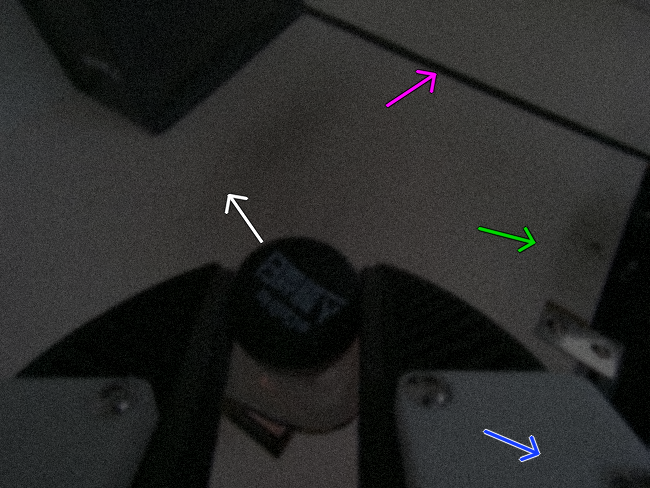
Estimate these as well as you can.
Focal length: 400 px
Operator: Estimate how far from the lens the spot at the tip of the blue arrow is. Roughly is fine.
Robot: 0.06 metres
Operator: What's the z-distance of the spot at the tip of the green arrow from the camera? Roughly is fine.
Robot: 0.39 metres
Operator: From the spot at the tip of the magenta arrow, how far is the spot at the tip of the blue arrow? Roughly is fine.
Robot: 0.51 metres
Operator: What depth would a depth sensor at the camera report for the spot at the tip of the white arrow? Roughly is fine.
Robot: 0.40 metres
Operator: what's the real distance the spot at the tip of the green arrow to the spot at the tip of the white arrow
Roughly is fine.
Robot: 0.31 metres
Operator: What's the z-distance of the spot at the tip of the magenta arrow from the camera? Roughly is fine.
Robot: 0.50 metres
